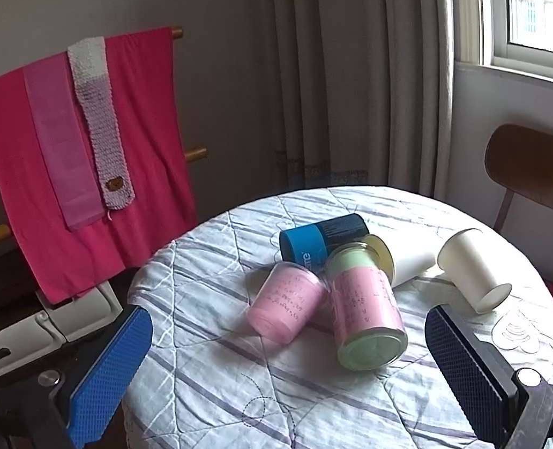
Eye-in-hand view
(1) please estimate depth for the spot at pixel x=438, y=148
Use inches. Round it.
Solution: approx. 35 in
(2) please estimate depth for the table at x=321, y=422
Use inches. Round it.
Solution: approx. 10 in
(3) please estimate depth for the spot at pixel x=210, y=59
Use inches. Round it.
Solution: approx. 53 in
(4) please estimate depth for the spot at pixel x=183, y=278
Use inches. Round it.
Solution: approx. 17 in
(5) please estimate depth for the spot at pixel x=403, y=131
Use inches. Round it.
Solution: approx. 37 in
